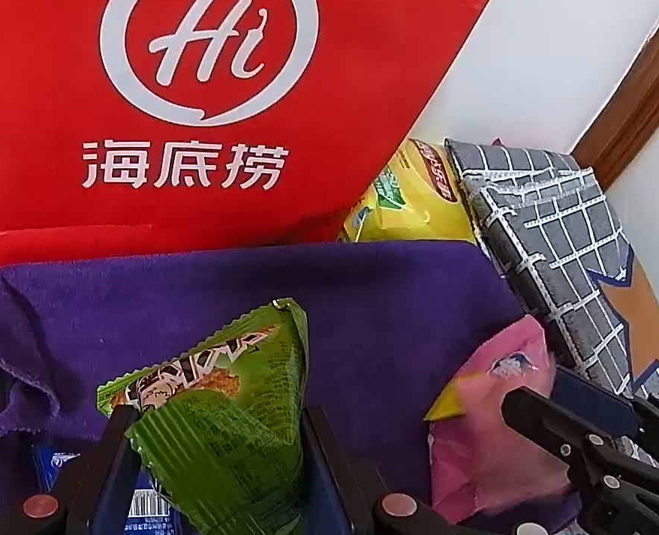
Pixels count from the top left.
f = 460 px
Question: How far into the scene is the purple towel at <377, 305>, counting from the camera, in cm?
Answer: 30.0 cm

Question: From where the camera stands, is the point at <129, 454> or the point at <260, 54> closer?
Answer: the point at <129, 454>

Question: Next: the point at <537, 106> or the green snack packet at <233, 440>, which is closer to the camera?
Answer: the green snack packet at <233, 440>

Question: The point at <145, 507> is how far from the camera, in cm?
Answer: 15.8 cm

